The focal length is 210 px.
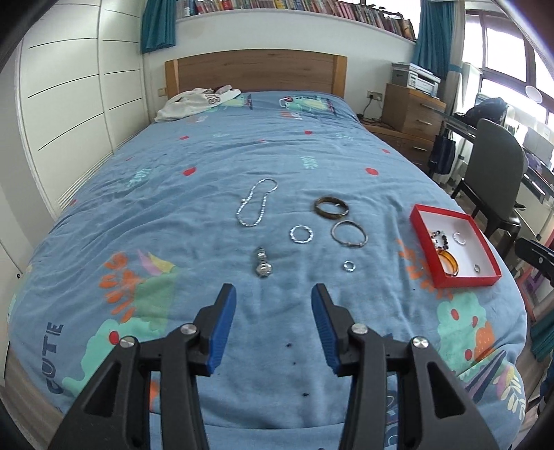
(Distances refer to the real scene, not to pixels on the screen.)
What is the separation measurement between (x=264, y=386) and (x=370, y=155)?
79.7 centimetres

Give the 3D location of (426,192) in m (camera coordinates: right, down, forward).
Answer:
(0.462, -0.123, 0.518)

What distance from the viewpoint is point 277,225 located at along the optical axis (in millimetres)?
395

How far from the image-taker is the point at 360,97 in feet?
5.197

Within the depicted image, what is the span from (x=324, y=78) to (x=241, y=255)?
5.917ft

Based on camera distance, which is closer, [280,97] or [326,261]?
[326,261]

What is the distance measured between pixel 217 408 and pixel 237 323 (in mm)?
121

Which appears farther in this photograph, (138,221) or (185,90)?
(185,90)

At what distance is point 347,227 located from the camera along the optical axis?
0.398 m

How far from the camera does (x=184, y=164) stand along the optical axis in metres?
0.584

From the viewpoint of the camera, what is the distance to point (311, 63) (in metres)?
1.345

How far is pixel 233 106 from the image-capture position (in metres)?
1.213

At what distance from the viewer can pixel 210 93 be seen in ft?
3.987

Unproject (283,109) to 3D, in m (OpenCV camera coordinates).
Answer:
(0.061, -0.799, 1.210)

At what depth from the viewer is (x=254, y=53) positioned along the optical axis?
127.5cm

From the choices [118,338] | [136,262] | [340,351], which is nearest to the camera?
[340,351]

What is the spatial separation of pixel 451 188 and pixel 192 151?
7.110 feet

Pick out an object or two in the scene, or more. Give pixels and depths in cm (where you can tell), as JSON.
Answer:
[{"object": "thin silver metal bangle", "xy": [349, 234]}, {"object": "blue patterned bedspread", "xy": [208, 166], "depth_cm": 56.4}, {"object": "small silver wristwatch", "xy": [263, 267], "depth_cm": 33.2}, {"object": "silver twisted hoop", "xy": [301, 234]}, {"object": "looped silver chain necklace", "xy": [257, 206]}, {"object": "dark brown stone-like bangle", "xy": [331, 208]}]
